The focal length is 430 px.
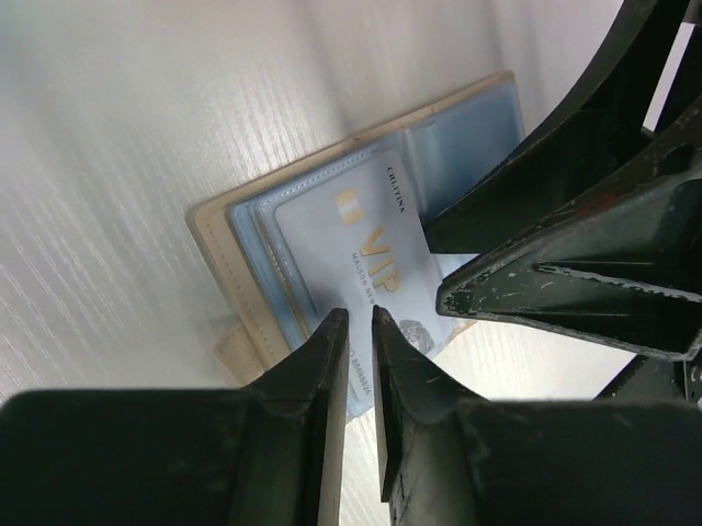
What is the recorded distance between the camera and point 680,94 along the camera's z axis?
138 mm

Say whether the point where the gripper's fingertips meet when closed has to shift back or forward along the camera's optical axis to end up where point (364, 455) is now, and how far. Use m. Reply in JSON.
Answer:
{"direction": "forward", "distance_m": 0.040}

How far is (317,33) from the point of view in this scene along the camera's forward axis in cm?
14.6

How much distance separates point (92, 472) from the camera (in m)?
0.031

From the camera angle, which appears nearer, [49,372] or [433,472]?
[433,472]

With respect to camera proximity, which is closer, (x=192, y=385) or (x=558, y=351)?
(x=192, y=385)

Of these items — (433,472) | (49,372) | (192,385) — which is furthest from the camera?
(192,385)

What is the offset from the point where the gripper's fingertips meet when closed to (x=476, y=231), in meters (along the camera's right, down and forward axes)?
(0.048, -0.032, 0.027)

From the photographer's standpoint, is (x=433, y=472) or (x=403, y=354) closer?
(x=433, y=472)

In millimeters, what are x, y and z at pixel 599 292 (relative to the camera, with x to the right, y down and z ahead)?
(79, 9, 138)

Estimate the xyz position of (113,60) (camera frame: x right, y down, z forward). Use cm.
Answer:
(-6.7, -5.6, 11.7)

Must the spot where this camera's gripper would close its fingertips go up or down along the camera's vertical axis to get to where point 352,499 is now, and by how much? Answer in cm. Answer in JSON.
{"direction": "down", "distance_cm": 8.6}

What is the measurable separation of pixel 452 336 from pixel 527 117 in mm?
113

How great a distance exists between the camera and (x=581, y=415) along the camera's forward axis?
33 mm

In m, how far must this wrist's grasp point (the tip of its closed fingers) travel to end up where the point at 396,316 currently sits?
0.029

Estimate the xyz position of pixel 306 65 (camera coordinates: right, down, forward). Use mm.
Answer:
(-17, -68, 146)

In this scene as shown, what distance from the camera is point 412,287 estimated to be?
0.578 feet

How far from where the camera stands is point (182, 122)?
0.422 ft

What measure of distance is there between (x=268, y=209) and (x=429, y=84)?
87 mm

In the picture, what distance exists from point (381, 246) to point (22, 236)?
0.364ft

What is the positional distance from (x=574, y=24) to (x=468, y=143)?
0.100 metres

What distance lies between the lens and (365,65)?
0.158 metres

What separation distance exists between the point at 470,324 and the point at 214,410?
18.8 centimetres

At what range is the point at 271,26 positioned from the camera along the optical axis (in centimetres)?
13.8

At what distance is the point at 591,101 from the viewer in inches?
5.81

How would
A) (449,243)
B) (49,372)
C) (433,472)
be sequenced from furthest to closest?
1. (449,243)
2. (49,372)
3. (433,472)

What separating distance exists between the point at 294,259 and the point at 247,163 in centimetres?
3.5
